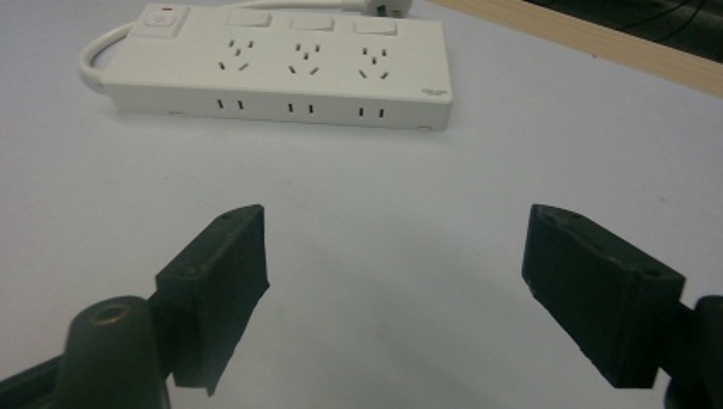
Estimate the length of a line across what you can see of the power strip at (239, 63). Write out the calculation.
Actual size ≈ 21.1 cm
Edges: (114, 56), (450, 75)
Size in pixels = √((450 - 114)² + (75 - 56)²) = 337 px
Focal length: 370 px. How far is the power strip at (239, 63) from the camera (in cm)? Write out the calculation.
Distance from the camera = focal length × actual size / size in pixels = 370 × 21.1 / 337 = 23.2 cm
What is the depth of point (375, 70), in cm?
23.3
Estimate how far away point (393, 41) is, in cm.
25.0
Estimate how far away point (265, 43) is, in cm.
24.3
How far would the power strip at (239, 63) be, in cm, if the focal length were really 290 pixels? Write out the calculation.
Distance from the camera = focal length × actual size / size in pixels = 290 × 21.1 / 337 = 18.2 cm
